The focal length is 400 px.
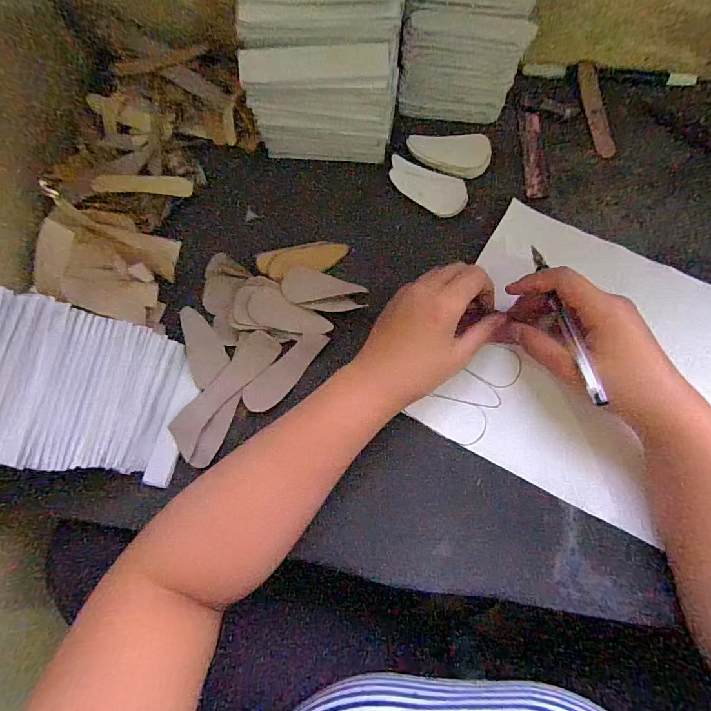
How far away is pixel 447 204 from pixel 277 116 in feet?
0.520

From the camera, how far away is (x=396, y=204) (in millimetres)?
359

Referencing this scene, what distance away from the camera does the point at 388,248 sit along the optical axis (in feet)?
1.162

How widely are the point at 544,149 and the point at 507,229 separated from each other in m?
0.087

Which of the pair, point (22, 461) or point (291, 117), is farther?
point (291, 117)

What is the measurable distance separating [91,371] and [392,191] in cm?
27.9

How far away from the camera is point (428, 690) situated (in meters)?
0.253

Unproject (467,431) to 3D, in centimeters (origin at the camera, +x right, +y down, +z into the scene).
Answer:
(8.9, 6.1, 32.2)

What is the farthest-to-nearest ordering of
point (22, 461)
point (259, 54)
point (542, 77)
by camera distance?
point (542, 77), point (259, 54), point (22, 461)

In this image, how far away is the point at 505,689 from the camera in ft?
0.823

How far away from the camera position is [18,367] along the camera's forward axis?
0.251 m

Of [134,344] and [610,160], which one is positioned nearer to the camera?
[134,344]

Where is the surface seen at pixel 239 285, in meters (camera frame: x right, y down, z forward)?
(-0.099, -0.060, 0.345)

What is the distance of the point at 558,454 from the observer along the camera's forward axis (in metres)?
0.317

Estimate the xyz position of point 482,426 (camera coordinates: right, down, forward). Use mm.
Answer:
(101, 57, 321)

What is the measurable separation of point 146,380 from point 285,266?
5.66 inches

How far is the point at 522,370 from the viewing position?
1.077 feet

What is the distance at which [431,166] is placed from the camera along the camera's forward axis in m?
0.355

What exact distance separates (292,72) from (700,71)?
1.148ft

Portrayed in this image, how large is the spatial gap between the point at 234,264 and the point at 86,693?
0.291 meters

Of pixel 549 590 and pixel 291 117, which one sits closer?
pixel 549 590

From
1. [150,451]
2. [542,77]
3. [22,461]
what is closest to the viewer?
[22,461]

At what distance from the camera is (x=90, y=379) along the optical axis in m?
0.286
